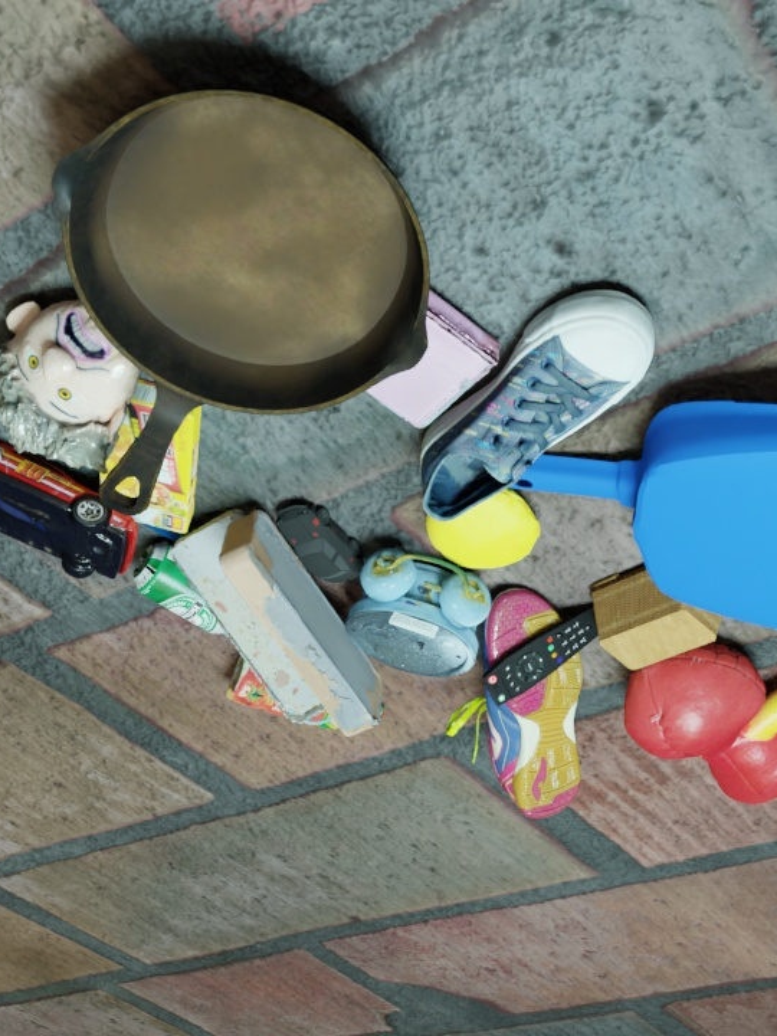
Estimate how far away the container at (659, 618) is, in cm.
110.4
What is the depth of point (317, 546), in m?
1.102
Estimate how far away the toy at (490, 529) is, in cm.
106.8
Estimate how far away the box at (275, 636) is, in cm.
113.5
